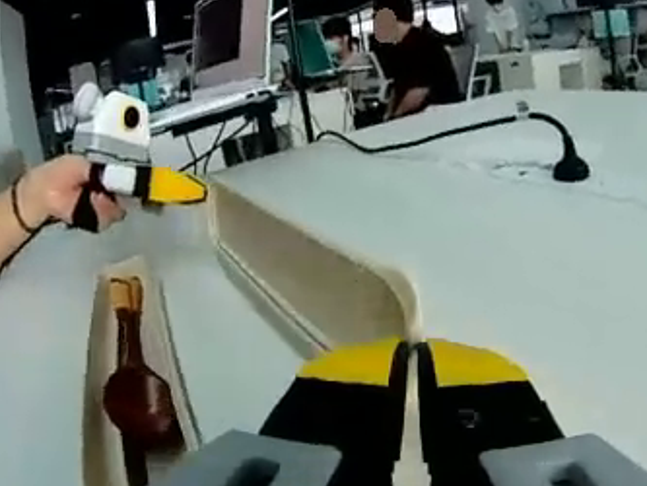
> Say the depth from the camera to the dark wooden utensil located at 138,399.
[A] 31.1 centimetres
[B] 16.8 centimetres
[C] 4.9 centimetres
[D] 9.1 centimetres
[B] 16.8 centimetres
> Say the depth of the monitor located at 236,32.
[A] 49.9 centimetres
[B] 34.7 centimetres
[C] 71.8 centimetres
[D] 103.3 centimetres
[C] 71.8 centimetres
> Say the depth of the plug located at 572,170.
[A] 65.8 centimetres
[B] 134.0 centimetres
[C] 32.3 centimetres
[C] 32.3 centimetres
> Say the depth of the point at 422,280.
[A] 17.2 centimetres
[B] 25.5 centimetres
[B] 25.5 centimetres
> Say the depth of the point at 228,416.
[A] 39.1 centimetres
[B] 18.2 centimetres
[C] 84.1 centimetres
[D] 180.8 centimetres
[B] 18.2 centimetres
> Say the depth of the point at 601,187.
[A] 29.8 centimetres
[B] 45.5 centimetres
[A] 29.8 centimetres
